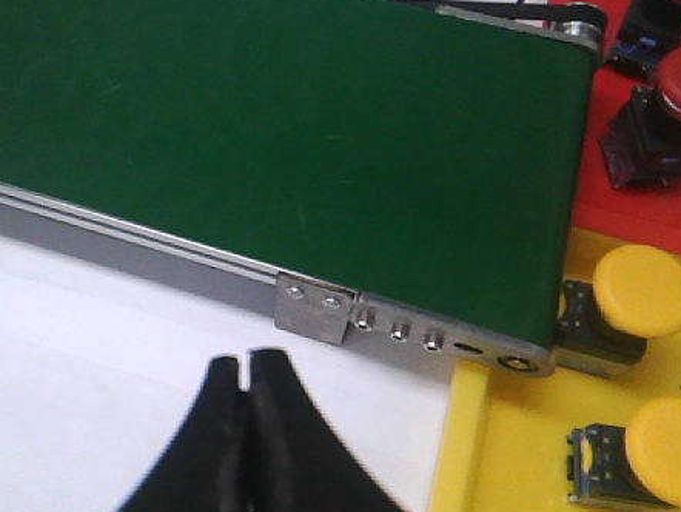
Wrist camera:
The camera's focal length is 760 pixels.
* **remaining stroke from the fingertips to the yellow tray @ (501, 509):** 169 mm
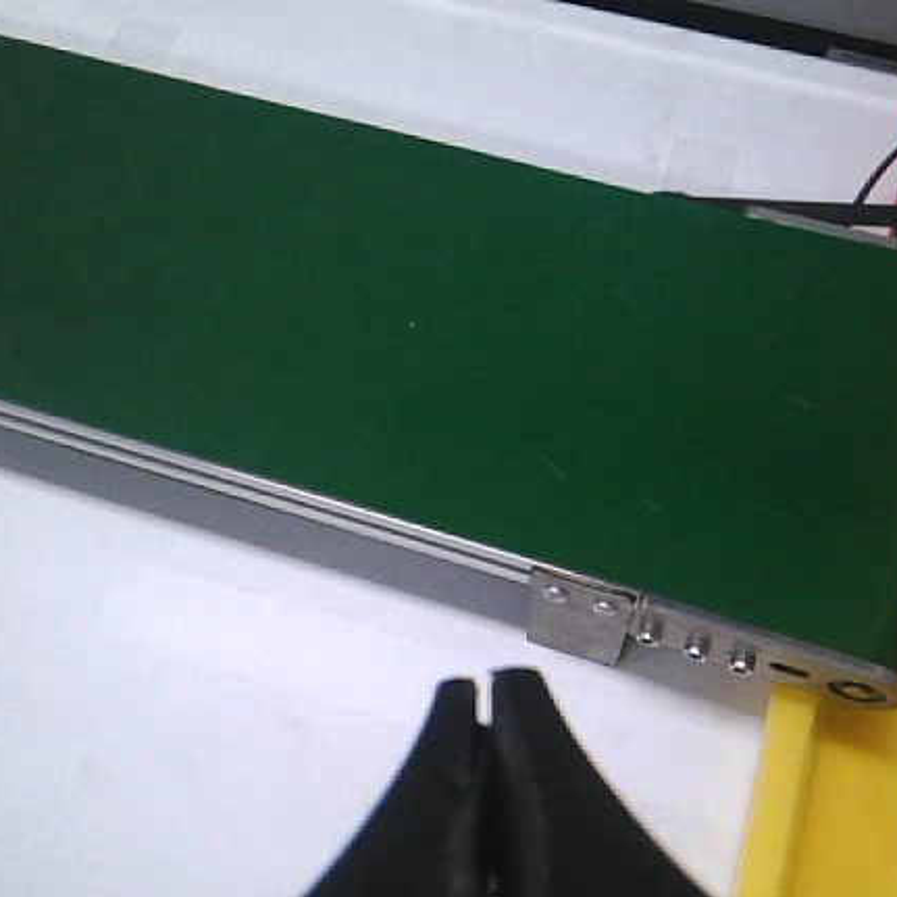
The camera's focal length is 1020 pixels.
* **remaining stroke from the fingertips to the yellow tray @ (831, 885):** 169 mm
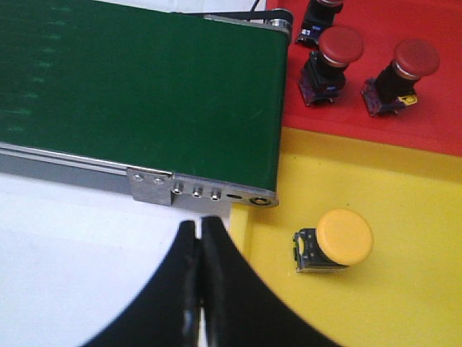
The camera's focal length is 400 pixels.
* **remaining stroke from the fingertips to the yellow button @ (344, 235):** 134 mm
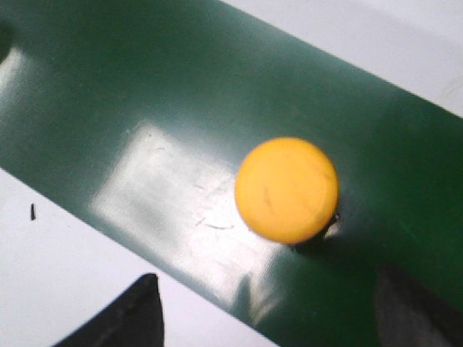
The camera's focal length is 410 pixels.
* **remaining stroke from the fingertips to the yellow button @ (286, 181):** 26 mm
